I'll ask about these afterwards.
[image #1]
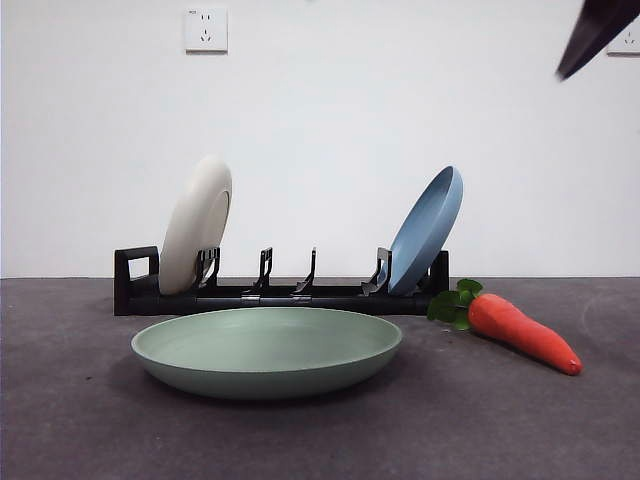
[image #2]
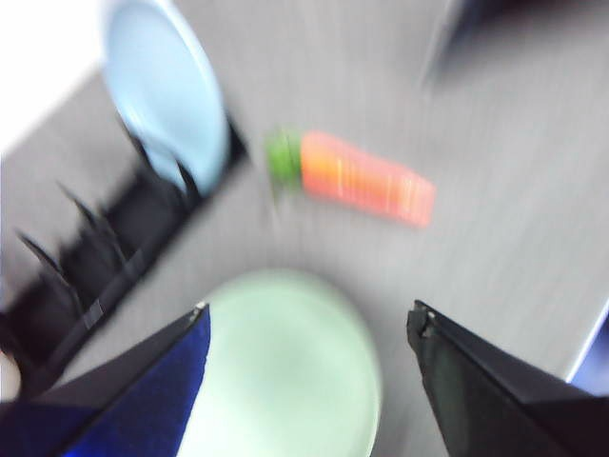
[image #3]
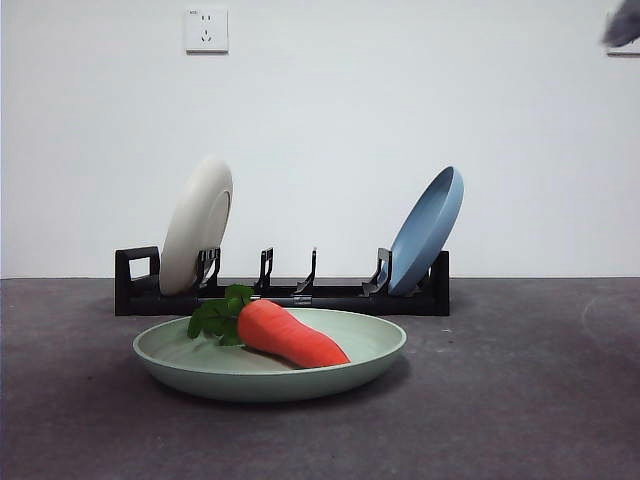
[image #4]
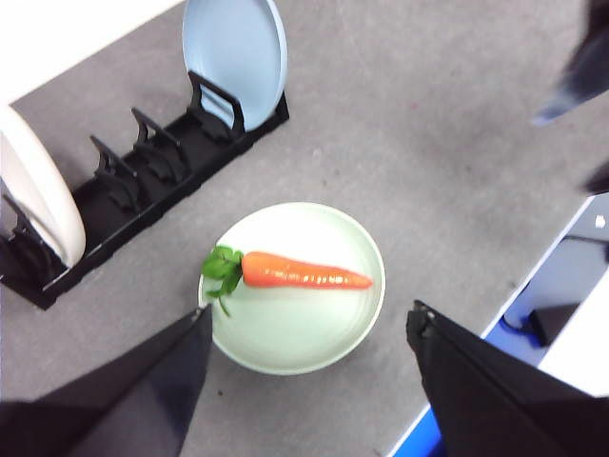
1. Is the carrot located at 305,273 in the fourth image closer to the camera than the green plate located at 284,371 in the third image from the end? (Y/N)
N.
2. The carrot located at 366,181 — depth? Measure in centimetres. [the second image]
~44.5 centimeters.
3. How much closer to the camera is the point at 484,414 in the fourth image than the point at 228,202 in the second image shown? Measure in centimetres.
40.0 centimeters.
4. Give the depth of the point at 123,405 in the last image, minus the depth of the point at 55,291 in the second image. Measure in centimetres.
-40.7 centimeters.
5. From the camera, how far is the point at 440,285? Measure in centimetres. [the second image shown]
~37.7 centimeters.
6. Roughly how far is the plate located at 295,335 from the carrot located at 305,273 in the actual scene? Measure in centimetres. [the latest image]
~6.7 centimeters.
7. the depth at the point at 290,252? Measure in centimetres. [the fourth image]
~50.2 centimeters.
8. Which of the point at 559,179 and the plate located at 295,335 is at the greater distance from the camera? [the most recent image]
The point at 559,179.
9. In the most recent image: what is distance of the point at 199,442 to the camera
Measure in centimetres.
~41.1 centimeters.
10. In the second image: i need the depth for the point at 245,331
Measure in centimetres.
~40.7 centimeters.
